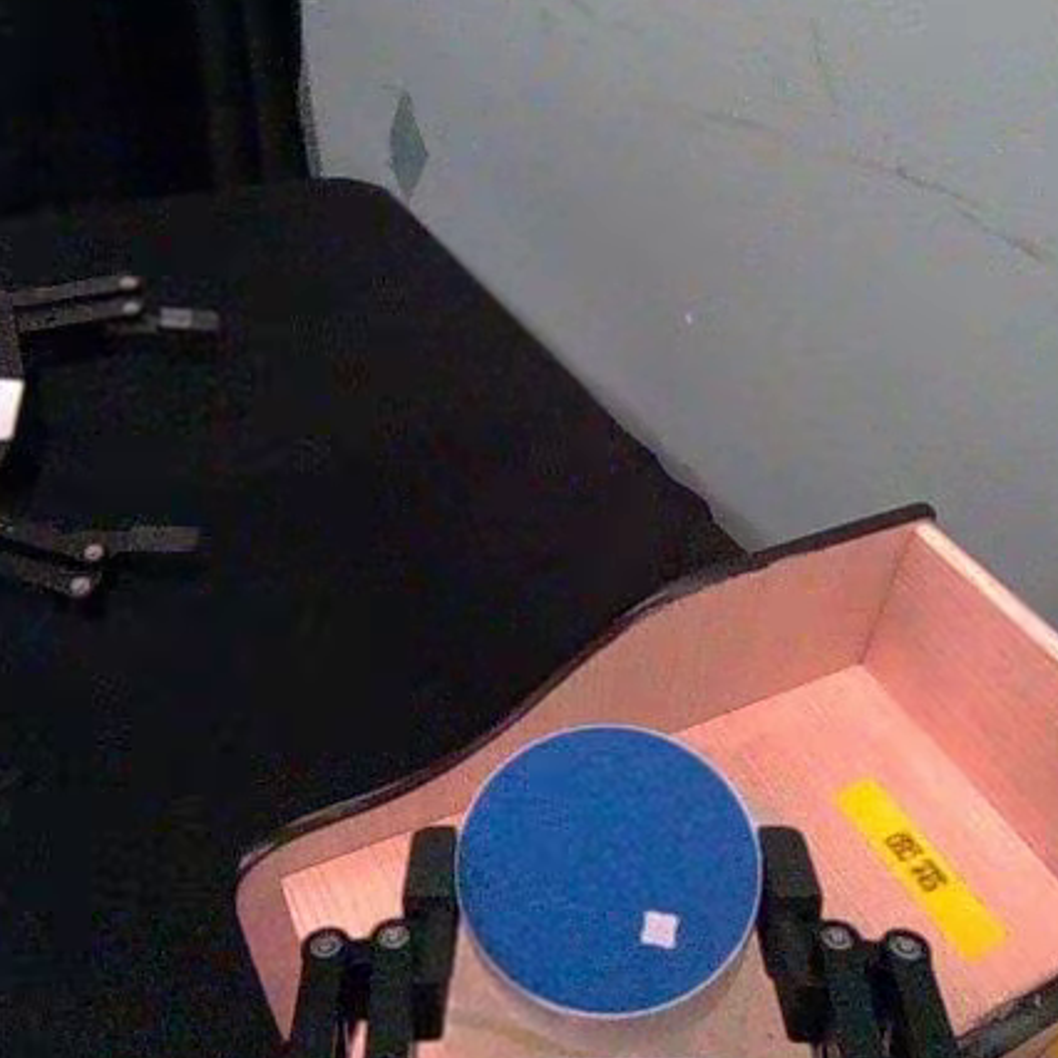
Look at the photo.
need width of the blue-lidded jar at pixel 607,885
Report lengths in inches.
1.8

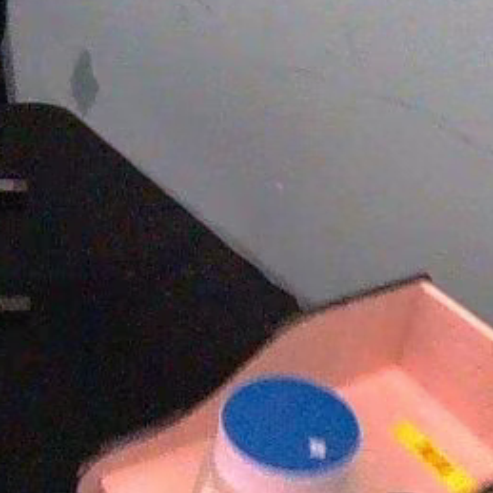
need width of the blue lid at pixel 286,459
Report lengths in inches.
1.9

